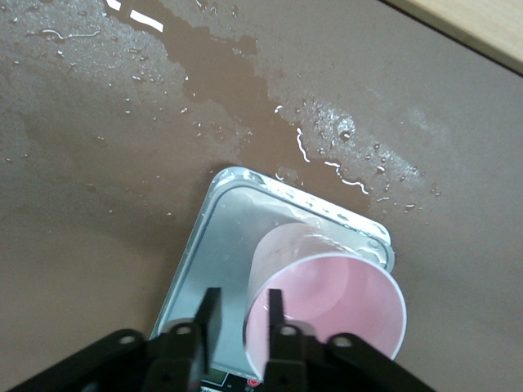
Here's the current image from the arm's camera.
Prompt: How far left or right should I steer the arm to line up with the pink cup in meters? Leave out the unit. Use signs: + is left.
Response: -0.063

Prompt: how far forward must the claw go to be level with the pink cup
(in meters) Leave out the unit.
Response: 0.063

